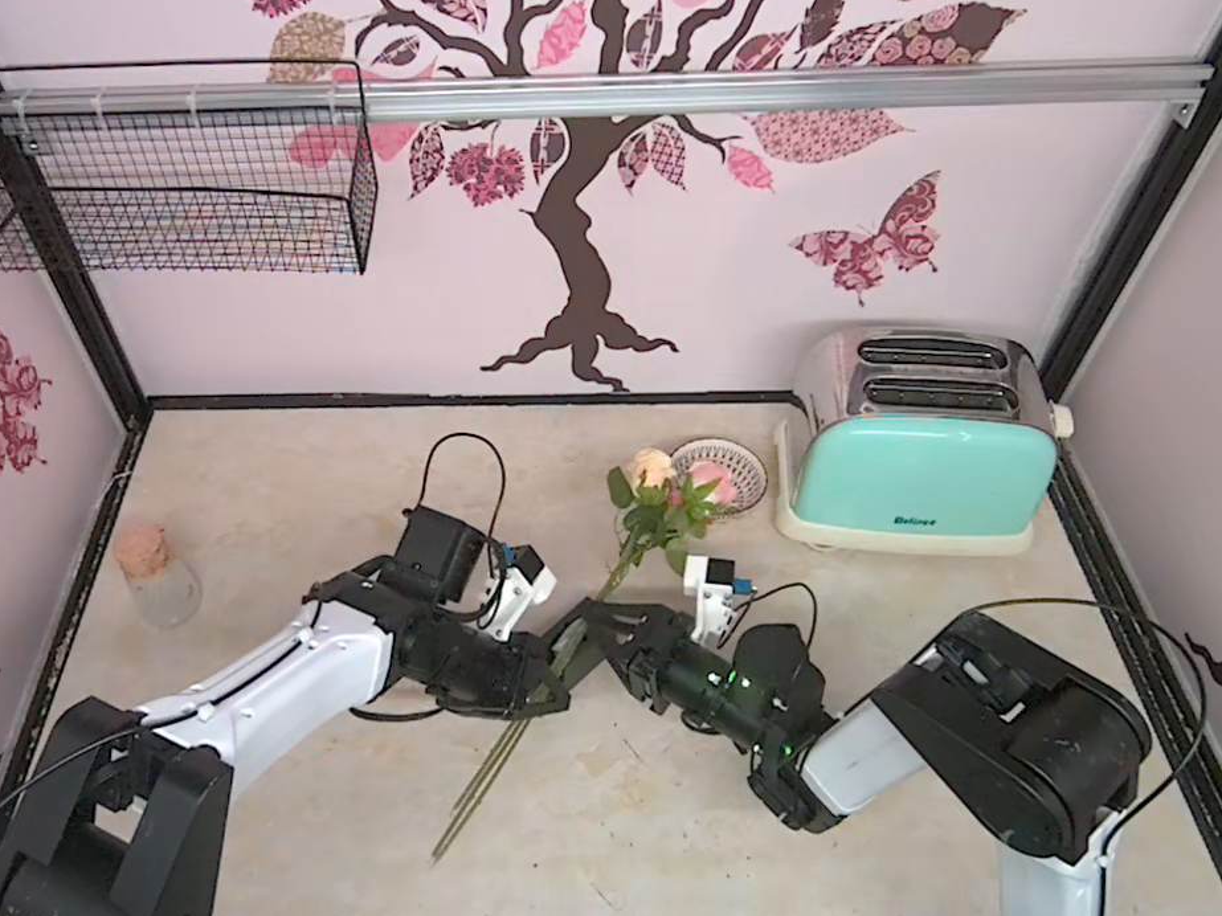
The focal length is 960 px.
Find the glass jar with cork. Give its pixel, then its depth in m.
(166, 592), 0.988 m
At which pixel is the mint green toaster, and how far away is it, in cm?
(898, 458), 100.6 cm
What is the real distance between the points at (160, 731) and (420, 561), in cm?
27.0
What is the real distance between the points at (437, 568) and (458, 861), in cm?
32.0
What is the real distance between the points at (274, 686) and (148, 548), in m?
0.473
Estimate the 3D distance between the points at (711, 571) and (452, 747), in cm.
30.6
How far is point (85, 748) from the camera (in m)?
0.463
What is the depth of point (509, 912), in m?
0.841
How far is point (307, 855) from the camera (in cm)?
87.8
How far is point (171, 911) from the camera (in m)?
0.459
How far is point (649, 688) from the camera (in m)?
0.835
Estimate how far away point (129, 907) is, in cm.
44.6
